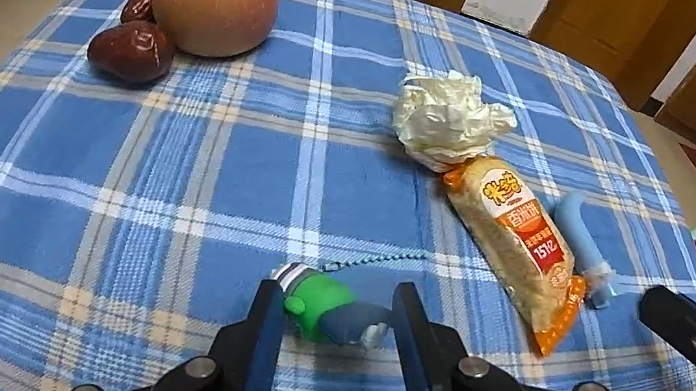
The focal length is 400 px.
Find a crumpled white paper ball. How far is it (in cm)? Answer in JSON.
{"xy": [448, 115], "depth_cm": 17.1}
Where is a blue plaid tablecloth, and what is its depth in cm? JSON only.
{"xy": [89, 215], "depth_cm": 14.3}
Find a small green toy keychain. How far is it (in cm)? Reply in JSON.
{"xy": [331, 314], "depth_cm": 11.4}
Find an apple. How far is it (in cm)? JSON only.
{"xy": [215, 2], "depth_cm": 18.6}
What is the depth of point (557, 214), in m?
0.203
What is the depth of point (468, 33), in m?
0.331
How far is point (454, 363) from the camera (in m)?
0.078
